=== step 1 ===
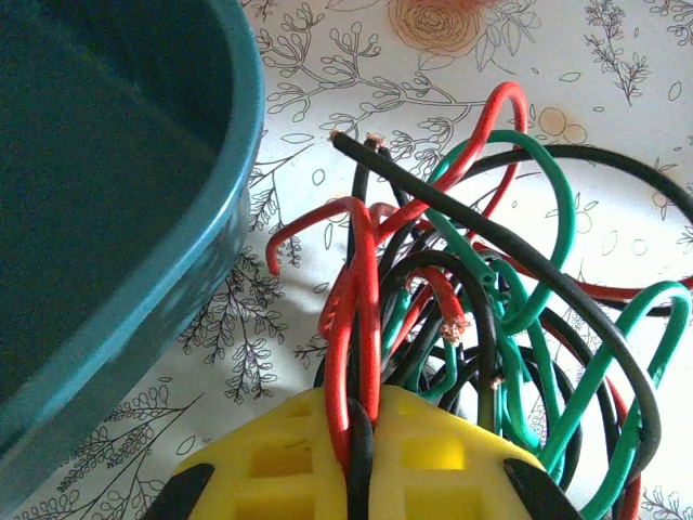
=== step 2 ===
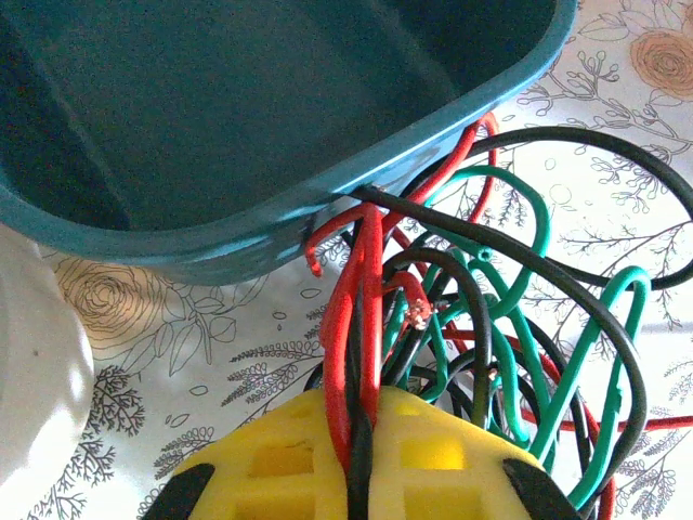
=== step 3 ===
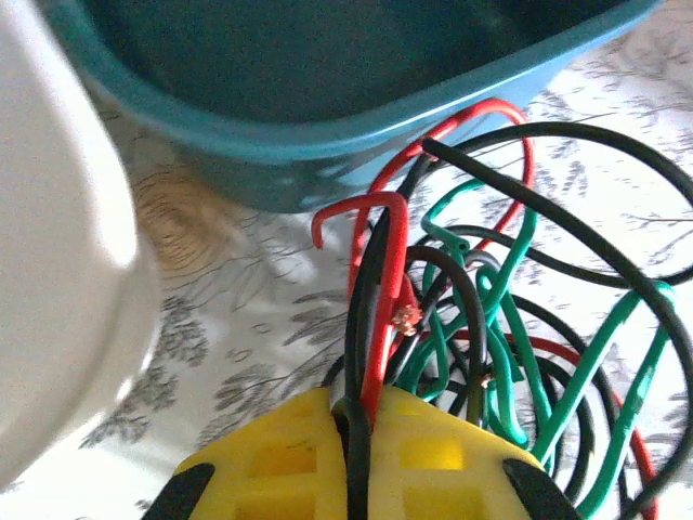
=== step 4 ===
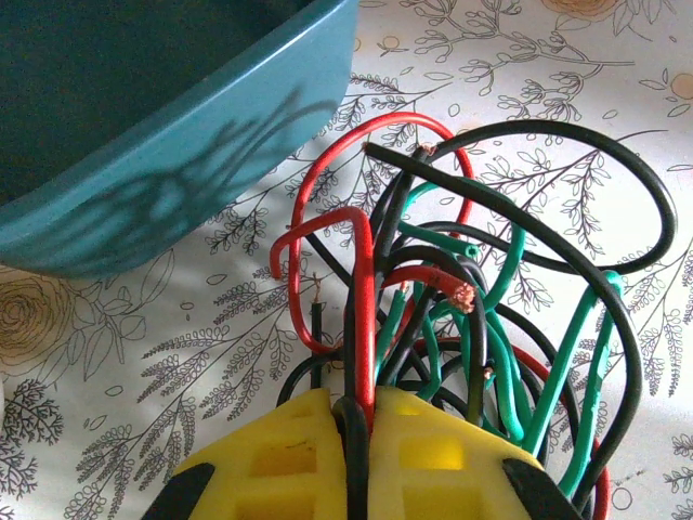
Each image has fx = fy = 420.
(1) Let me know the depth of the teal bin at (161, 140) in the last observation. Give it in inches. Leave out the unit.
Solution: 3.5
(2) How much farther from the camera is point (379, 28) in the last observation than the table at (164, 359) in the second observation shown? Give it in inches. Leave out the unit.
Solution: 1.7
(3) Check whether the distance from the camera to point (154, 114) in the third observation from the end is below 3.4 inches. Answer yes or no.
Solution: no
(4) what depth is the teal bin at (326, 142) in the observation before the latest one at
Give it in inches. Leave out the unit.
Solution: 3.2
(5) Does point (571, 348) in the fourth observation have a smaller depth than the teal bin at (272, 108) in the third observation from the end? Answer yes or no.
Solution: yes
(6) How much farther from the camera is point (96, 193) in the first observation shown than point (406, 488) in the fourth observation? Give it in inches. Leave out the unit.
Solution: 3.2
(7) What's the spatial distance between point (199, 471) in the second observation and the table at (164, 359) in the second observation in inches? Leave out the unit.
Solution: 3.3
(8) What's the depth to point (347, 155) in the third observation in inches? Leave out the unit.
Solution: 3.9
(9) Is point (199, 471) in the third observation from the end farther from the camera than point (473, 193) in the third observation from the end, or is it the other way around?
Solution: point (473, 193) in the third observation from the end
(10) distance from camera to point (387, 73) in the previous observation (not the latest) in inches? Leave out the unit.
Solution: 6.4
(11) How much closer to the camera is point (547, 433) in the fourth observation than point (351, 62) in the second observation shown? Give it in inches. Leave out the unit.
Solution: 1.9
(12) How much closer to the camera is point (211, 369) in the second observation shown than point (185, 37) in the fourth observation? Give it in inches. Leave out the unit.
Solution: 1.5
